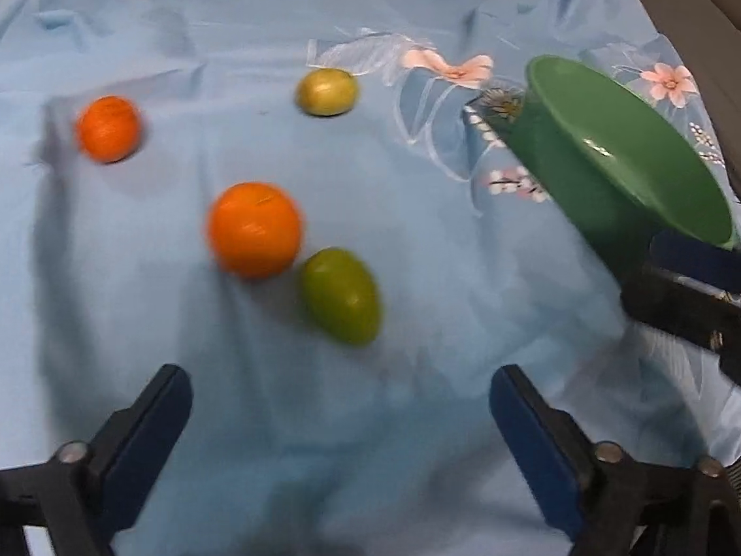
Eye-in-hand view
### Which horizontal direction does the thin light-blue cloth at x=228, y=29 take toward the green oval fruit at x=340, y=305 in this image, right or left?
right

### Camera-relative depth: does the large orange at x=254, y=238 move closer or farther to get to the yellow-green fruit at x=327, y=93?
farther

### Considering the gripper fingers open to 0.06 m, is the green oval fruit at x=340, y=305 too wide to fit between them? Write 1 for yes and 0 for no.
0

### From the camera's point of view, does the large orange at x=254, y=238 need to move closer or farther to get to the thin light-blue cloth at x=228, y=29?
farther

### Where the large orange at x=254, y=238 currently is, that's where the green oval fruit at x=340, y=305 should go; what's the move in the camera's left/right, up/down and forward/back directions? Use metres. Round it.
left 0.04; up 0.03; forward 0.00

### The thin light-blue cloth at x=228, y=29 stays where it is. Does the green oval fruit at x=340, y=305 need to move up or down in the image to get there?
up

